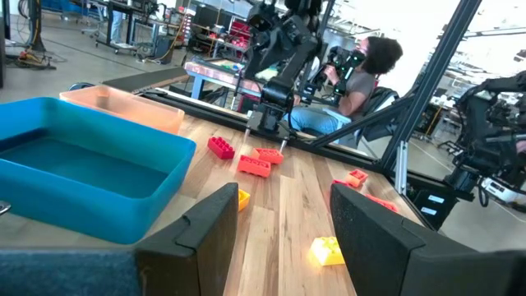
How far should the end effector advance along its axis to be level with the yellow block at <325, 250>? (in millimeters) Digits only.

192

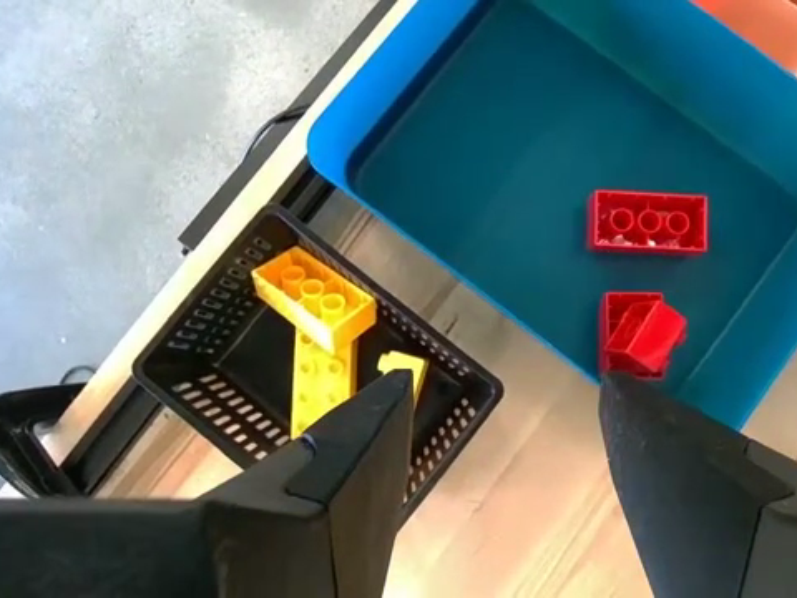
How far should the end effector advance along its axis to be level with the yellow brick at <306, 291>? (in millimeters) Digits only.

182

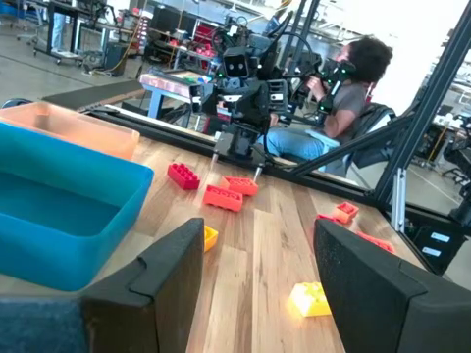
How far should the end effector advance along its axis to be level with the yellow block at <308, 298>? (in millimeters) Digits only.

192

